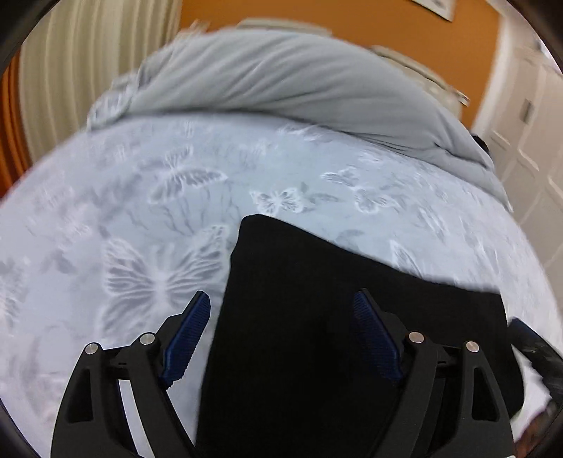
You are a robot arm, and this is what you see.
Give the depth of point 323,100 relative to the camera.
Answer:
17.9 in
Give the depth of the butterfly-print bedspread located at 141,197 relative to the camera.
Answer:
9.2 in
Give the depth of point 130,152 relative to the camera.
Answer:
12.2 in
